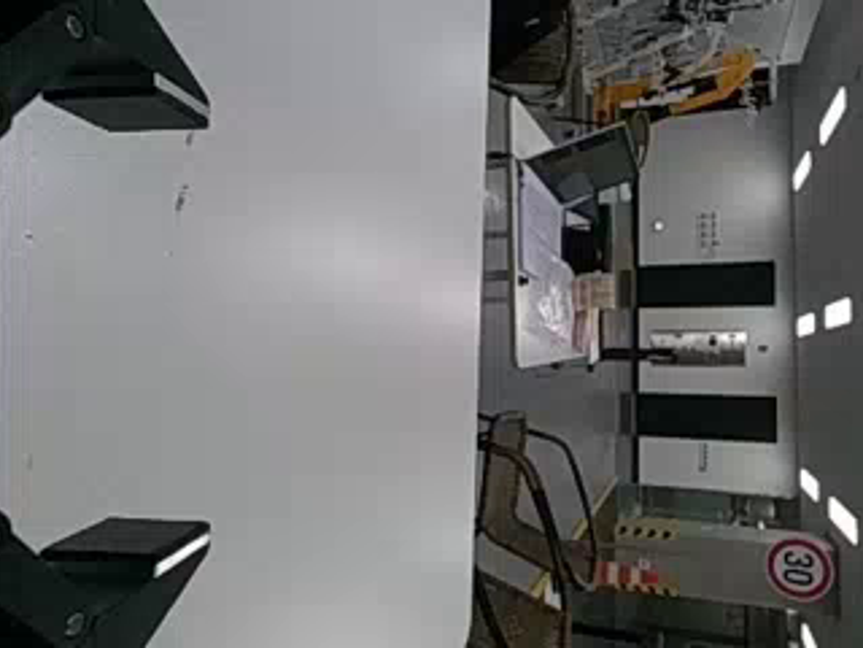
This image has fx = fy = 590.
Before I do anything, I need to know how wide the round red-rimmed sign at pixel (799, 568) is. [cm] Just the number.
43.3
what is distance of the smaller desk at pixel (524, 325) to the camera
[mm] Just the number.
1308
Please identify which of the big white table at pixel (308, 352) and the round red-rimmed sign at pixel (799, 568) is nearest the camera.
big white table
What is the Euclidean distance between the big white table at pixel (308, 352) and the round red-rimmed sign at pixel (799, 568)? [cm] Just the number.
484.7
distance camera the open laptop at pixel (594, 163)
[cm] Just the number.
136.6
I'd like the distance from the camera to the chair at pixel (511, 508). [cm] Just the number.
209.6
